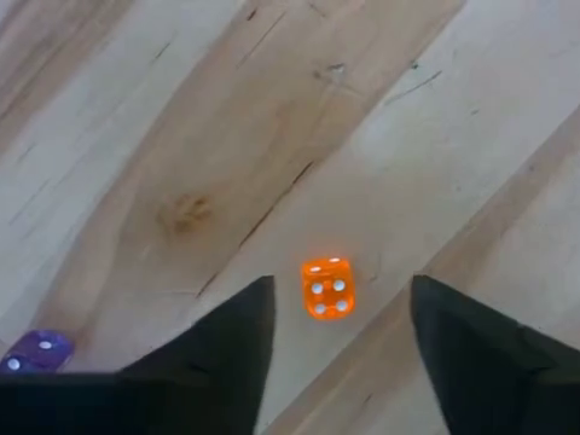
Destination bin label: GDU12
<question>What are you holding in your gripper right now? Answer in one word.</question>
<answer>Nothing</answer>
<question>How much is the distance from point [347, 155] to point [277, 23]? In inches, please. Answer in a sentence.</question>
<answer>My estimate is 1.6 inches.</answer>
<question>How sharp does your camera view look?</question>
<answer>The view is somewhat soft and blurry, especially around the dark shapes at the bottom edge.</answer>
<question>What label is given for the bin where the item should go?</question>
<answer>The destination bin label is GDU12.</answer>
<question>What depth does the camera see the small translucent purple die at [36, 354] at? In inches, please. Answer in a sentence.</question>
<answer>It's roughly 4.9 inches from the lens.</answer>
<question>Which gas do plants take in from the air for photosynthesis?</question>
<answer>Plants take in carbon dioxide for photosynthesis.</answer>
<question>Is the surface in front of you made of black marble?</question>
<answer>No, the surface is light-coloured wood with visible grain and dark marks.</answer>
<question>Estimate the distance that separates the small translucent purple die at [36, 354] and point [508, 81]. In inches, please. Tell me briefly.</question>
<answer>About 6.5 inches, straight-line.</answer>
